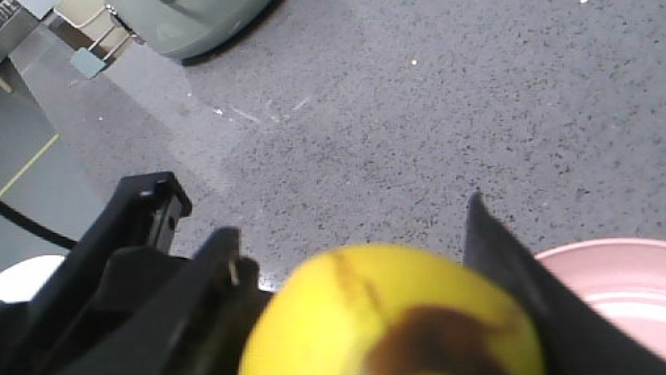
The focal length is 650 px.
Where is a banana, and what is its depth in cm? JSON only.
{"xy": [377, 334], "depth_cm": 7.0}
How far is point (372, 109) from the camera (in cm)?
54.7
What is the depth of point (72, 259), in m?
0.182
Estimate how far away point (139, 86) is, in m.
0.905
